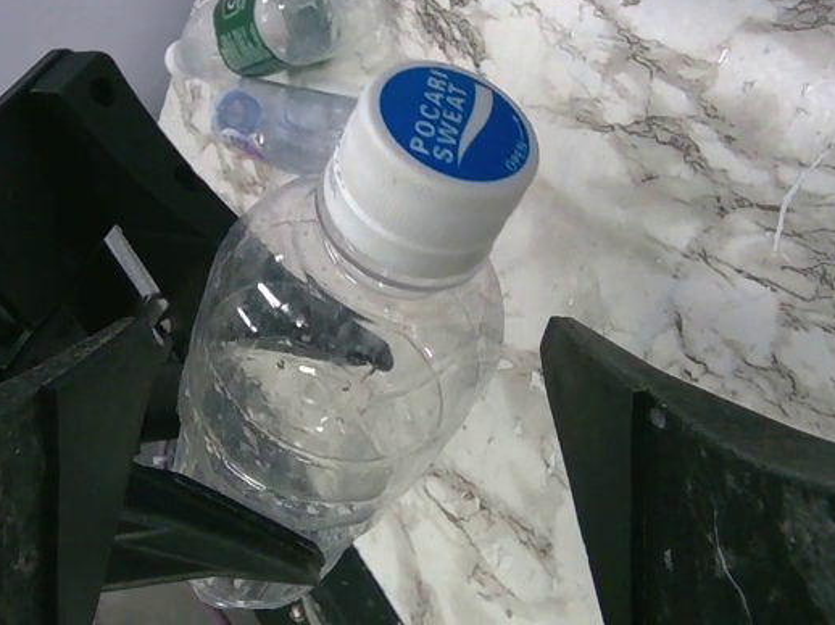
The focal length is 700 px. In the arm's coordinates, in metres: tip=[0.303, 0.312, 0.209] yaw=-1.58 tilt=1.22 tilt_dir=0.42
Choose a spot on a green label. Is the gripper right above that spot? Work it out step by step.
Green label: pixel (245, 29)
Spot straight below the gripper: (343, 329)
Error right in the image ≈ -0.258 m
Error up in the image ≈ 0.200 m
Image right, in the arm's axes = (cos(yaw), sin(yaw)) = (cos(-1.58), sin(-1.58)) = (-0.009, -1.000)
Image up, in the arm's axes = (-sin(yaw), cos(yaw)) = (1.000, -0.009)
Move = error right × image right + error up × image up = -0.258 × (-0.009, -1.000) + 0.200 × (1.000, -0.009) = (0.202, 0.256) m
New position = tip + move = (0.303, 0.312) + (0.202, 0.256) = (0.505, 0.568) m
Length of the move = √(0.202² + 0.256²) = 0.326 m
Lined up (within 0.02 m)? 0.326 ≥ 0.02, so no
